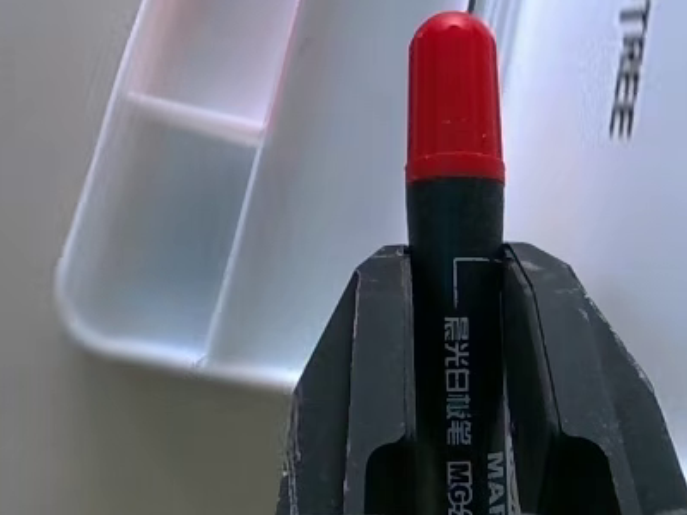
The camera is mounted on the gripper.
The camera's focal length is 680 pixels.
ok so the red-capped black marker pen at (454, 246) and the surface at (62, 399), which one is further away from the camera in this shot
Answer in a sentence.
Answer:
Of the two, the red-capped black marker pen at (454, 246) and the surface at (62, 399), the farther is the surface at (62, 399).
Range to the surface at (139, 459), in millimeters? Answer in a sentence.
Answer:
The distance between the lens and the surface at (139, 459) is 177 millimeters.
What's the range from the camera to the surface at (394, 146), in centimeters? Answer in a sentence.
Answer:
The distance from the camera to the surface at (394, 146) is 18.7 centimeters.
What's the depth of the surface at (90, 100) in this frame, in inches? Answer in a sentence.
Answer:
The surface at (90, 100) lies at roughly 7.3 inches from the camera.
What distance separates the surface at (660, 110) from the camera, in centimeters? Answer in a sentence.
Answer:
The depth of the surface at (660, 110) is 13.3 centimeters.
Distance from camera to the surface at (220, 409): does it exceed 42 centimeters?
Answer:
no
